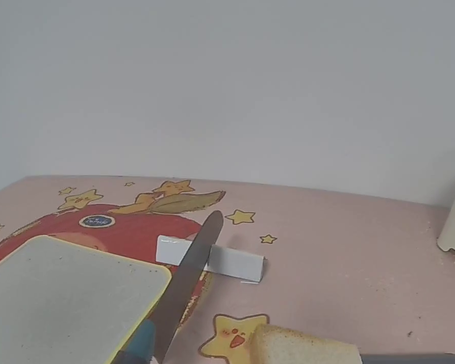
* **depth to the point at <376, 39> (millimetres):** 350
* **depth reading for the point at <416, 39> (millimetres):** 329
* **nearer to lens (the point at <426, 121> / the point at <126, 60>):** point at <426, 121>
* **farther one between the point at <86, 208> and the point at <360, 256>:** point at <86, 208>
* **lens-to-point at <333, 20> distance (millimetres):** 362
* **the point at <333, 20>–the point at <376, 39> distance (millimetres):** 68
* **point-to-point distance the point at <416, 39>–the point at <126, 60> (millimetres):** 477
